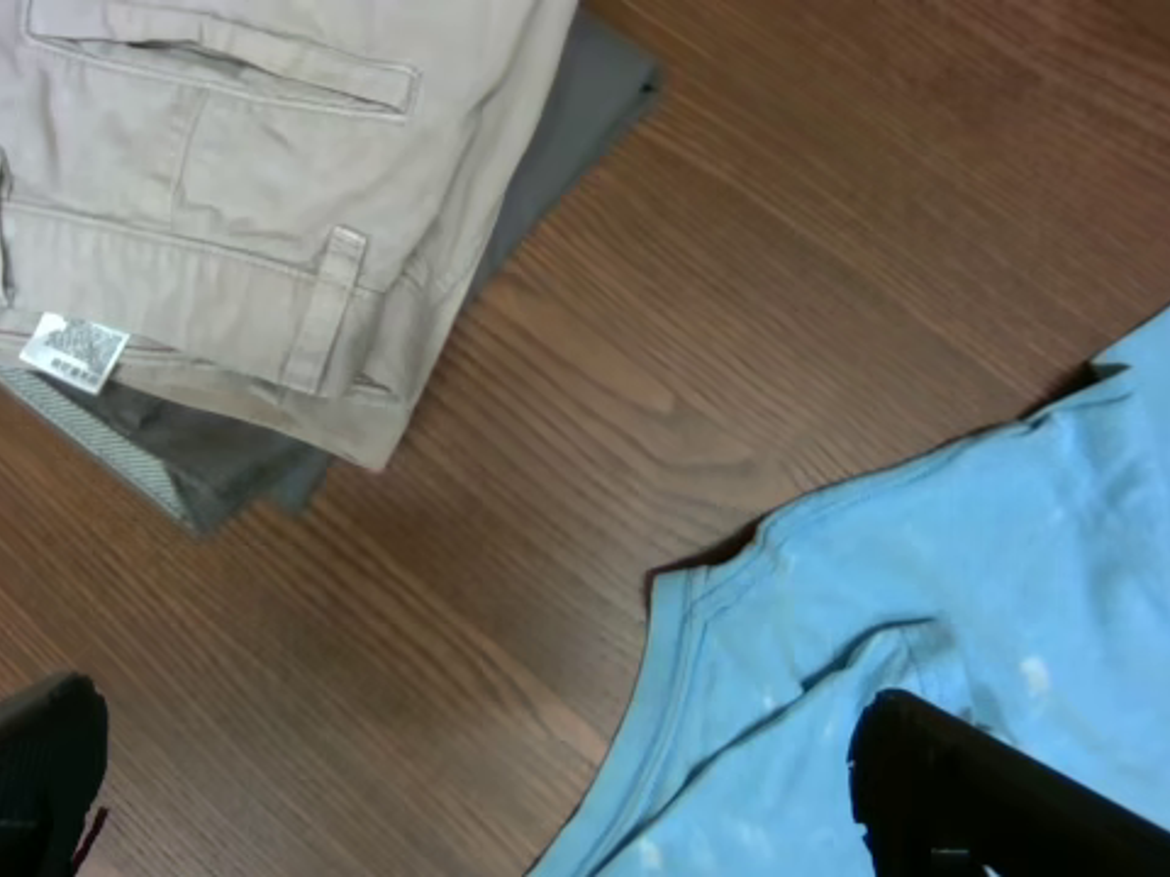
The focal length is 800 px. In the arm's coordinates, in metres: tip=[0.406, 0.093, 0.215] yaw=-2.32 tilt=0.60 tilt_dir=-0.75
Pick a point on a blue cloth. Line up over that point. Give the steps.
Blue cloth: at (1015, 581)
Spot straight below the gripper: (483, 607)
Error right in the image ≈ 0.208 m
Error up in the image ≈ 0.012 m
Image right, in the arm's axes = (cos(yaw), sin(yaw)) = (cos(-2.32), sin(-2.32)) = (-0.681, -0.732)
Image up, in the arm's axes = (-sin(yaw), cos(yaw)) = (0.732, -0.681)
Move = error right * image right + error up * image up = 0.208 * (-0.681, -0.732) + 0.012 * (0.732, -0.681) = (-0.133, -0.160) m
Target = tip + move = (0.406, 0.093) + (-0.133, -0.160) = (0.273, -0.067) m
Length of the move = sqrt((-0.133)^2 + (-0.160)^2) = 0.208 m
Lined up to begin with (within 0.02 m)? 0.208 >= 0.02, so no
